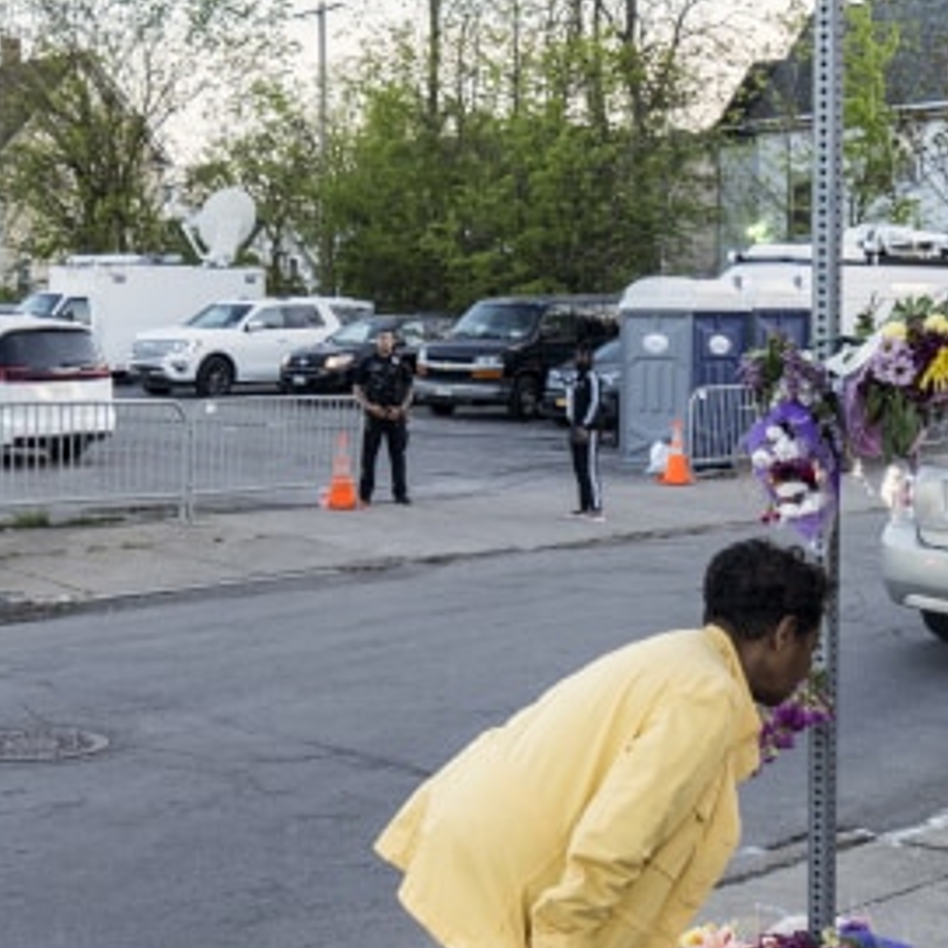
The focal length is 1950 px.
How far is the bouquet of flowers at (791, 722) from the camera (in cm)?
397.0
